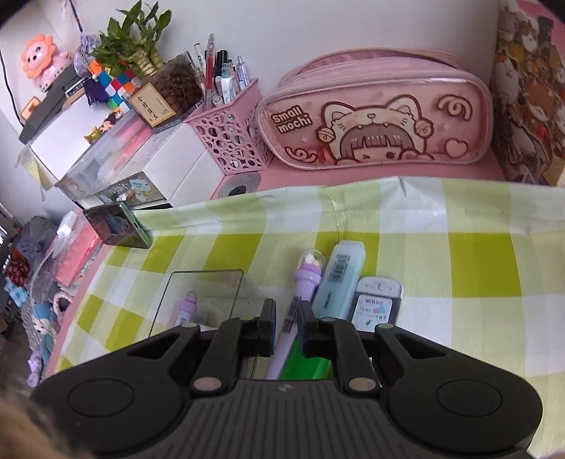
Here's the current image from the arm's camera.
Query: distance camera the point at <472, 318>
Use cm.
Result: About 13.0 centimeters
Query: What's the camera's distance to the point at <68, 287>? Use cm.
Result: About 47.9 centimeters
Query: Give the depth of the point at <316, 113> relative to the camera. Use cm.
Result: About 20.4 centimeters
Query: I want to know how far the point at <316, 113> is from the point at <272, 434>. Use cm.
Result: About 22.2 centimeters
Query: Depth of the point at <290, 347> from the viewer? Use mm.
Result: About 156 millimeters
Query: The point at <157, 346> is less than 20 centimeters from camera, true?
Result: Yes
